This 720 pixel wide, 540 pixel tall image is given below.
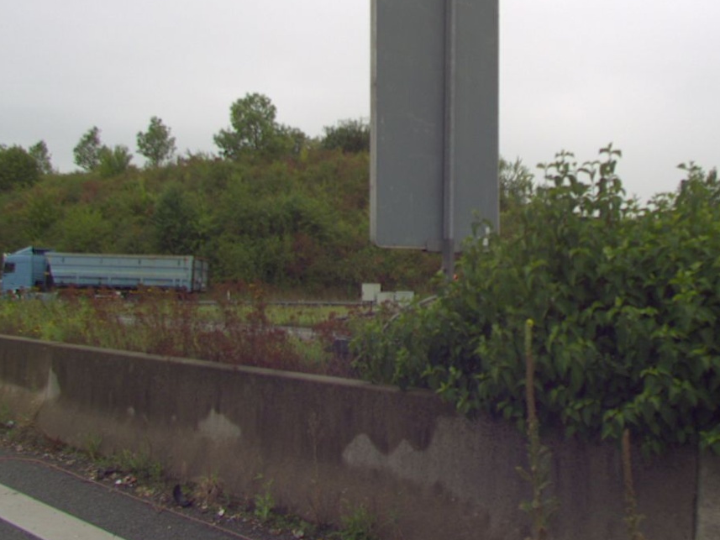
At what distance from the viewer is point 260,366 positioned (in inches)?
228

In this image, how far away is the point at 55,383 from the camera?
7.45 m

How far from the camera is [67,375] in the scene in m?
7.24

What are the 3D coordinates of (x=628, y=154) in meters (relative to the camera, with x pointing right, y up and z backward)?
(1.26, 0.52, -3.86)

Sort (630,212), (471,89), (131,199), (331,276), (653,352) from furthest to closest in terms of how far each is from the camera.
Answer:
1. (131,199)
2. (331,276)
3. (471,89)
4. (630,212)
5. (653,352)

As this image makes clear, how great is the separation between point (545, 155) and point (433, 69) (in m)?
1.86

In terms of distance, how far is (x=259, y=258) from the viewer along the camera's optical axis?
6492cm

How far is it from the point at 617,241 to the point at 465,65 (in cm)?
253

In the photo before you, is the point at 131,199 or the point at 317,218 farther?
the point at 131,199

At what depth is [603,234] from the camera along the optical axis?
3.68 metres

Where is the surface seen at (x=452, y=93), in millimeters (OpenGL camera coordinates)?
(623, 1156, -5606)

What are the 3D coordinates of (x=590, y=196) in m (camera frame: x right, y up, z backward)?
(1.07, 0.33, -3.82)

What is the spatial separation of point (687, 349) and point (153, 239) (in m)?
67.1

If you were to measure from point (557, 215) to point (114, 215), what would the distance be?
73.4 metres

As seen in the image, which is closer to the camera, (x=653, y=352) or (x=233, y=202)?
(x=653, y=352)

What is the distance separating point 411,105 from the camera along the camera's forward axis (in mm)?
5372

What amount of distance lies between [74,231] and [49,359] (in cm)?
6627

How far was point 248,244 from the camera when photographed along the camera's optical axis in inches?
2596

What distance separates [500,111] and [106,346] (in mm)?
3974

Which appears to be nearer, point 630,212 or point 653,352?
point 653,352

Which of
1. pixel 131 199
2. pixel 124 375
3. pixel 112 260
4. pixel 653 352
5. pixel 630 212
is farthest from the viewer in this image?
pixel 131 199

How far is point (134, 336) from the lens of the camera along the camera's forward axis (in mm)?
8116

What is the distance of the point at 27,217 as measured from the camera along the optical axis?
8137 centimetres
